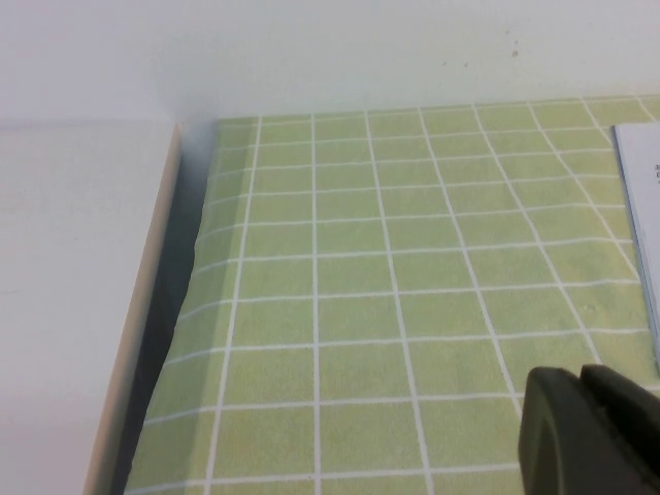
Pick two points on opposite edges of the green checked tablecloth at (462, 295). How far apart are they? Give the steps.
Physical span ≈ 27.8 cm
Edges: (188, 295), (641, 295)
Span in pixels = 641 − 188 = 453 px
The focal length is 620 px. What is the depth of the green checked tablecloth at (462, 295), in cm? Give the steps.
Distance from the camera = focal length × physical span ÷ span in pixels = 620 × 27.8 ÷ 453 = 38.0 cm
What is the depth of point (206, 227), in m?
0.46
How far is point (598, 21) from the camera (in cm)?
55.9
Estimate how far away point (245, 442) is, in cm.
30.5
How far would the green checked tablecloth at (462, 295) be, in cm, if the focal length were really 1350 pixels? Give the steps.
Distance from the camera = focal length × physical span ÷ span in pixels = 1350 × 27.8 ÷ 453 = 82.8 cm
